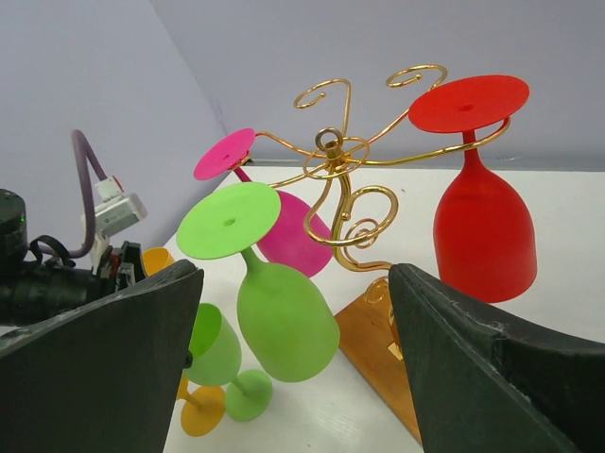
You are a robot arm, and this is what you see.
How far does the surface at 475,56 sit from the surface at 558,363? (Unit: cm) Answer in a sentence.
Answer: From the surface at 558,363 to the surface at 475,56 it is 67.4 centimeters.
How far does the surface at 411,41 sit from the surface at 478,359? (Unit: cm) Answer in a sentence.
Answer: From the surface at 478,359 to the surface at 411,41 it is 67.4 centimeters.
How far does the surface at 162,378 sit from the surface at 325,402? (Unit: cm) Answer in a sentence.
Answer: From the surface at 325,402 to the surface at 162,378 it is 42.8 centimeters.
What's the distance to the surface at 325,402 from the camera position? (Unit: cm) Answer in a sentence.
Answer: The estimated depth of the surface at 325,402 from the camera is 48.6 centimeters.
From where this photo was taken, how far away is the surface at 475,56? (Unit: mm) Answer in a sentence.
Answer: The camera is separated from the surface at 475,56 by 604 millimeters.
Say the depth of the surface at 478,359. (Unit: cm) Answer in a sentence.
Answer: In camera coordinates, the surface at 478,359 has a depth of 7.7 centimeters.
